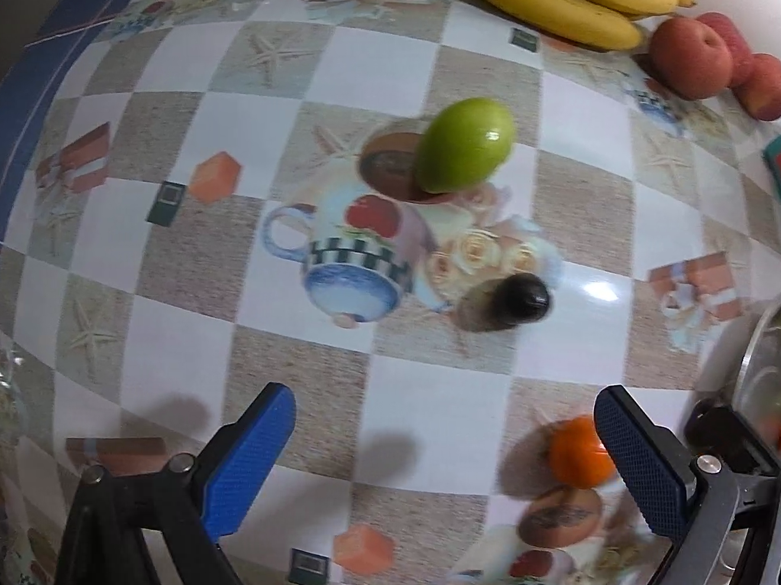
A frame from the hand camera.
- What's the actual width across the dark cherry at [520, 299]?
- Around 2.6 cm.
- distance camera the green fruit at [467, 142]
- Around 14.9 cm.
